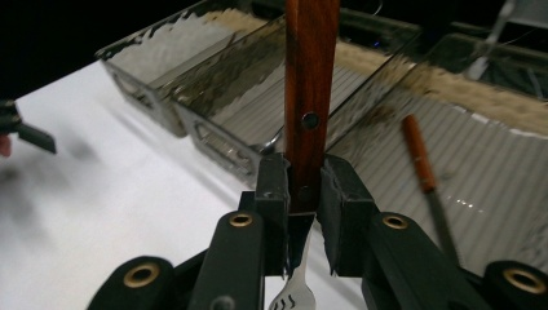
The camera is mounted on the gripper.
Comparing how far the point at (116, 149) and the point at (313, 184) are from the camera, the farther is the point at (116, 149).
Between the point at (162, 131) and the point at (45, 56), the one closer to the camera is the point at (162, 131).
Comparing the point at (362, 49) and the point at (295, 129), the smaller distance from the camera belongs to the point at (295, 129).
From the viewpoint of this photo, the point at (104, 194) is three hundred twelve millimetres away.
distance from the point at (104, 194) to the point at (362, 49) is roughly three hundred seventy-seven millimetres
